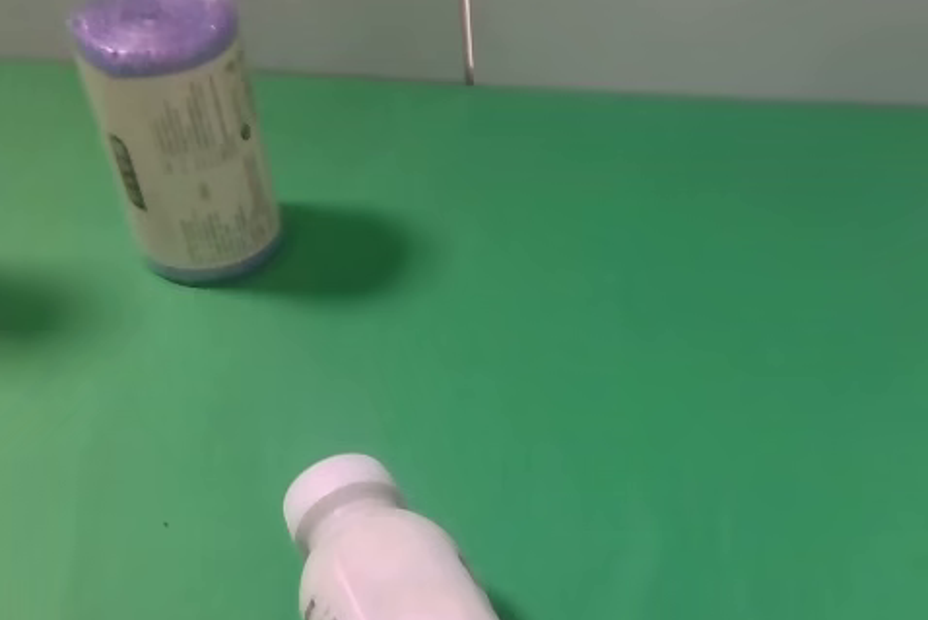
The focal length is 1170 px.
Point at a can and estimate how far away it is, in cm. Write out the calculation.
Location: (179, 131)
Edges: (107, 148), (255, 117)
Apparent span = √((255 - 107)² + (148 - 117)²) = 151 px
True span ≈ 5.7 cm
Depth = focal length × true span / apparent span = 1170 × 5.7 / 151 = 44.2 cm
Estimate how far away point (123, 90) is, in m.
0.437
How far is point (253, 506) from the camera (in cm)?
42.3
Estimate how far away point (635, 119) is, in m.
0.610
